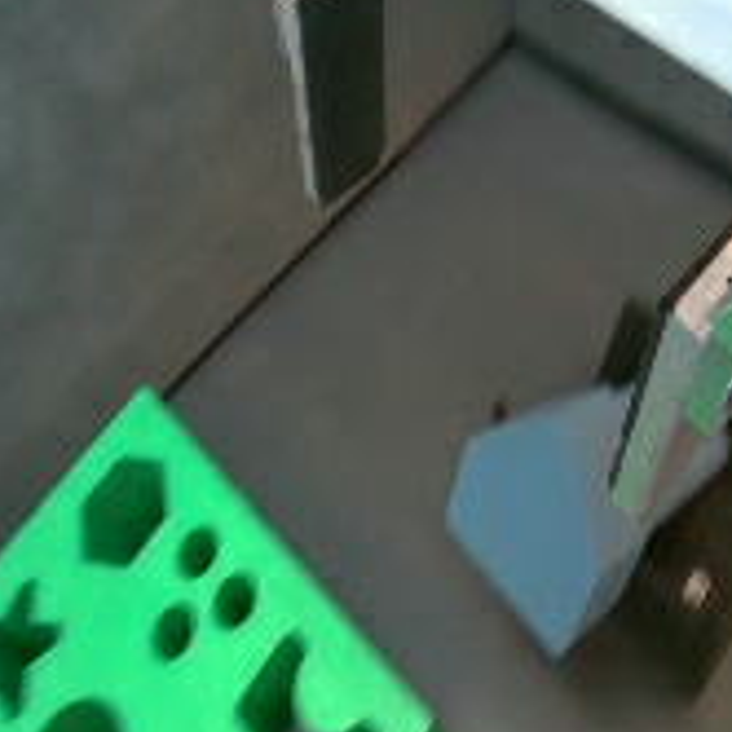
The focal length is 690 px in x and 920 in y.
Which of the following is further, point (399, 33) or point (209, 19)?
point (399, 33)

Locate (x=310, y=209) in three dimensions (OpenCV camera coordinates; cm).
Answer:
(-3.7, -8.1, 49.3)

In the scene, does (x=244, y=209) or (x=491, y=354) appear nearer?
(x=491, y=354)

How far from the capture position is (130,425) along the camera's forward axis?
40.2 centimetres

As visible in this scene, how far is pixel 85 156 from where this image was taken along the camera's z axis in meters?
0.451

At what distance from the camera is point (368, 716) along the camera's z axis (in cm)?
29.0

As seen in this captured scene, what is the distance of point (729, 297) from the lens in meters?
0.098

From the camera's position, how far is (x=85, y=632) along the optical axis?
0.348 meters

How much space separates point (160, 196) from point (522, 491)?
0.310 metres

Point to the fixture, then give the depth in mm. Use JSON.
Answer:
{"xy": [720, 579], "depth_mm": 315}

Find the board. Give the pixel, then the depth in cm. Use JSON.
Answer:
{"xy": [103, 712], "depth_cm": 34.3}

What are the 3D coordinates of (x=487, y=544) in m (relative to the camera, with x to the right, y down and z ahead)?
(0.047, 0.052, 0.262)

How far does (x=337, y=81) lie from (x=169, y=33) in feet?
1.134

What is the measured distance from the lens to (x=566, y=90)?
50.5 cm

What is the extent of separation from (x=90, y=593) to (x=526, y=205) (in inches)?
12.55

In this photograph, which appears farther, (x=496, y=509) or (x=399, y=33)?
(x=399, y=33)

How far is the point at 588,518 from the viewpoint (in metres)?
0.227

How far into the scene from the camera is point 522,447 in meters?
0.241

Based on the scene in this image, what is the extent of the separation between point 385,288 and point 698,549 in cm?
23.2
